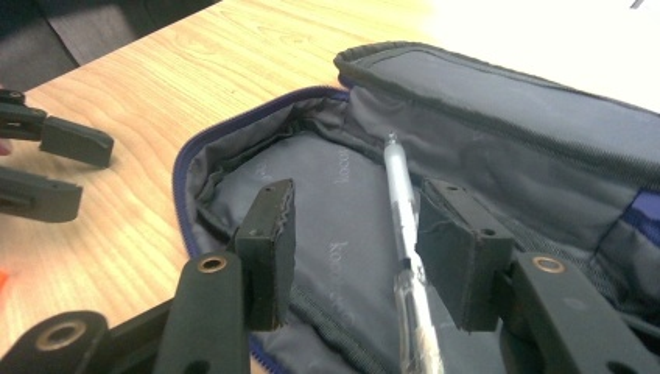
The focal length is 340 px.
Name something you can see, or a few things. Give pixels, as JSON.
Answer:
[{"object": "clear plastic pen", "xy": [405, 234]}]

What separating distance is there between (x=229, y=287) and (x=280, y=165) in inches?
5.79

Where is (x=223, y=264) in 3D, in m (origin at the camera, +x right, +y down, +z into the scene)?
(-0.021, 0.016, 0.068)

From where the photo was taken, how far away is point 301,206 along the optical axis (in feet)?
0.608

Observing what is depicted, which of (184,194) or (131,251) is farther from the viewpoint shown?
(131,251)

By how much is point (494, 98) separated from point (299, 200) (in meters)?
0.123

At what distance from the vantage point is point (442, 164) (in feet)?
0.617

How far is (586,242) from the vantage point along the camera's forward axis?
149 mm

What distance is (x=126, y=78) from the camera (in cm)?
31.9

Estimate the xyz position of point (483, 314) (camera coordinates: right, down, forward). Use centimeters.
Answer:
(3.4, 2.8, 7.5)

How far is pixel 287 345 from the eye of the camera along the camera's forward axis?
0.390ft

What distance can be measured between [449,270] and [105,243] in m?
0.197

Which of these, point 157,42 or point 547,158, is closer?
point 547,158

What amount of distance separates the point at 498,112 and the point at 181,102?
240 mm

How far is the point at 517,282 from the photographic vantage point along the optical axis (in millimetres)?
66

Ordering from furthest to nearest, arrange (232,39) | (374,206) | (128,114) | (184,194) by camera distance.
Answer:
(232,39) → (128,114) → (374,206) → (184,194)

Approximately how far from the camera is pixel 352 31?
326mm

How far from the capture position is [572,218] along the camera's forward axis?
150 mm
